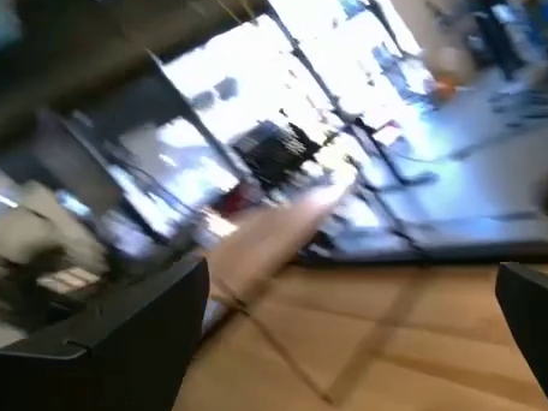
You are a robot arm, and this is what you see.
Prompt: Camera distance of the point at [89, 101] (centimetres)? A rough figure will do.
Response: 300 cm

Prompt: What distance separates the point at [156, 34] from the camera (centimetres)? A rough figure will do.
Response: 326 cm

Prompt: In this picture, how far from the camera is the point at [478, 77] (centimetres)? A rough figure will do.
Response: 410 cm

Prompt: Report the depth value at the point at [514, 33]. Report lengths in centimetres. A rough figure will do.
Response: 332 cm

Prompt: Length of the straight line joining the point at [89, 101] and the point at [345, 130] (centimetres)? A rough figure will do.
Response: 190 cm

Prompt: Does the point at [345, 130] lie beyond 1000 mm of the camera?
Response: yes

